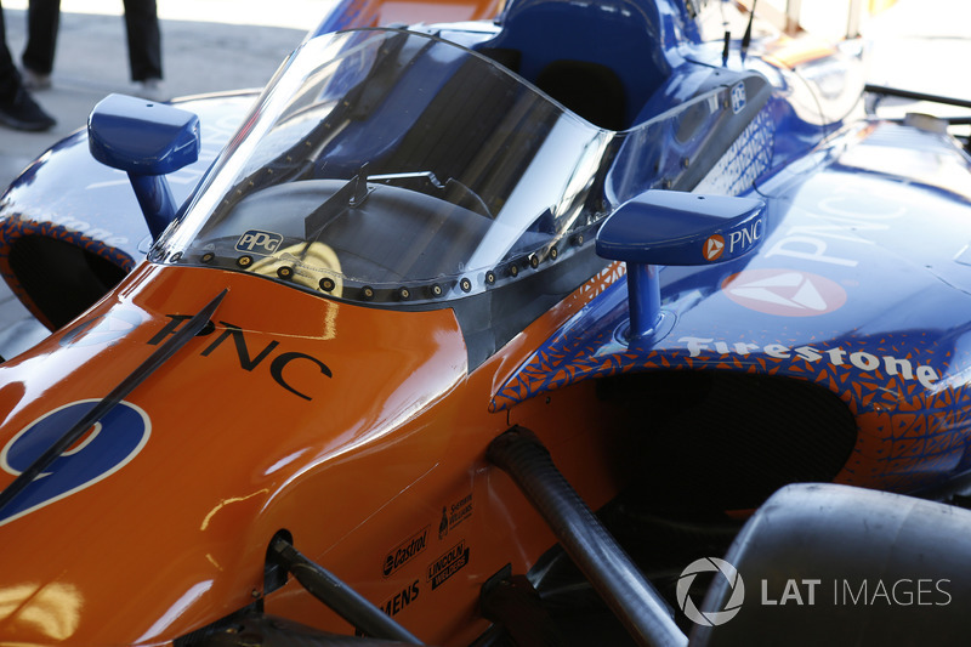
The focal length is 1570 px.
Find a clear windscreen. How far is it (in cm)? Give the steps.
Location: (415, 175)
Opposite edges: (197, 194), (697, 146)
Apparent size = sqrt((697 - 197)**2 + (194 - 146)**2) = 502 px
Actual size ~ 67.0 cm
Distance = focal length * actual size / apparent size = 1570 * 67.0 / 502 = 209.5 cm
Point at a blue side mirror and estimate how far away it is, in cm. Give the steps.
Location: (674, 243)
Opposite edges: (628, 273), (753, 198)
Apparent size = sqrt((753 - 628)**2 + (273 - 198)**2) = 146 px
Actual size ~ 18.4 cm
Distance = focal length * actual size / apparent size = 1570 * 18.4 / 146 = 197.9 cm
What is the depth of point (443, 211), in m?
2.012
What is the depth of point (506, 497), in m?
2.074
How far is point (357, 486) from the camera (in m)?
1.790
